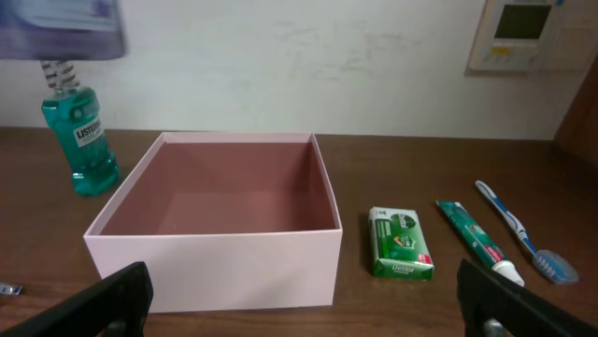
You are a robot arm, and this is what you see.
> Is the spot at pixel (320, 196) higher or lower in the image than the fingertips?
higher
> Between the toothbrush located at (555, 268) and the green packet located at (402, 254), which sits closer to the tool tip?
the green packet
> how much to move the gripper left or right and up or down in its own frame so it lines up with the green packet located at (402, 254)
right by 10.5 centimeters / down by 13.3 centimeters
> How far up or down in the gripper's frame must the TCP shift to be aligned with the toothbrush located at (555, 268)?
down by 15.1 centimeters
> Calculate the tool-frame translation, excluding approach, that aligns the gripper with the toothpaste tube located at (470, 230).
right by 20.1 centimeters / down by 14.2 centimeters
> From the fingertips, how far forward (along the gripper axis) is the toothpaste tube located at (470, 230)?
around 21.9 centimeters
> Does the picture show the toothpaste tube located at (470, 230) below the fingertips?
no
